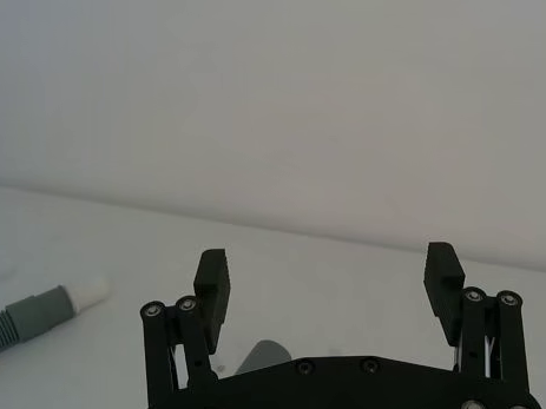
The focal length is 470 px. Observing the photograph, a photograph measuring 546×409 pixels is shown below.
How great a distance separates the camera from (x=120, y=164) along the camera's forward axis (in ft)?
1.98

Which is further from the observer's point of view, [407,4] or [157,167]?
[157,167]

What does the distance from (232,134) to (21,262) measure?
25.2cm

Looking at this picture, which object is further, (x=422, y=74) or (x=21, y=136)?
(x=21, y=136)

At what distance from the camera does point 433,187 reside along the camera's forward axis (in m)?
0.47

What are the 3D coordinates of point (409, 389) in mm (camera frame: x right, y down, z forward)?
(33, 44, 108)

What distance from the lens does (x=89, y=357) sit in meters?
0.37

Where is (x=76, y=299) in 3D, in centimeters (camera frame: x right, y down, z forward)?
(-17.3, 8.5, 42.1)

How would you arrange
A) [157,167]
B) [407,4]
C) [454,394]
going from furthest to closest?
[157,167] → [407,4] → [454,394]

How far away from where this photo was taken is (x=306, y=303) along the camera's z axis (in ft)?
1.40

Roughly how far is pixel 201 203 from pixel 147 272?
0.14 meters

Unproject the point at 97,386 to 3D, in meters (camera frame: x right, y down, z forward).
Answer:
(-0.127, 0.132, 0.343)

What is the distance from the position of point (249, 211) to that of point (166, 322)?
413mm

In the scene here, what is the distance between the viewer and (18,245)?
0.51m

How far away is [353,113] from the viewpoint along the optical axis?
449 mm

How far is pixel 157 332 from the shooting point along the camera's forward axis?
0.483ft

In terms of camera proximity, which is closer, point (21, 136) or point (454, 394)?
point (454, 394)

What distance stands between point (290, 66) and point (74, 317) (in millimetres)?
297

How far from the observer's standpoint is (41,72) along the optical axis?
1.818 ft

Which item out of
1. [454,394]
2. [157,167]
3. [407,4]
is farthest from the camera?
[157,167]

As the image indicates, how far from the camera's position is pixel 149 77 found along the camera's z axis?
0.51m

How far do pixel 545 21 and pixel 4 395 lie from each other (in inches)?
19.41

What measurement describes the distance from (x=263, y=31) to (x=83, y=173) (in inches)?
13.49
